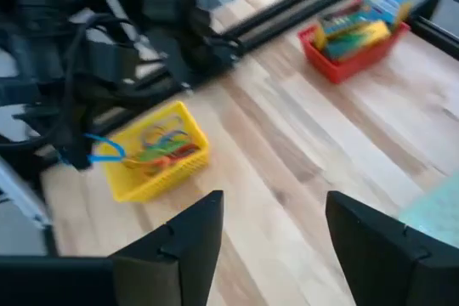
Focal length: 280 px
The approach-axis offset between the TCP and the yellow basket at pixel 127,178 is thirty centimetres.
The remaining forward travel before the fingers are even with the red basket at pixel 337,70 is thirty-seven centimetres.
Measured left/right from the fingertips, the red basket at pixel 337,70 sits thirteen centimetres to the right.
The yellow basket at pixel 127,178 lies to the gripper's left.
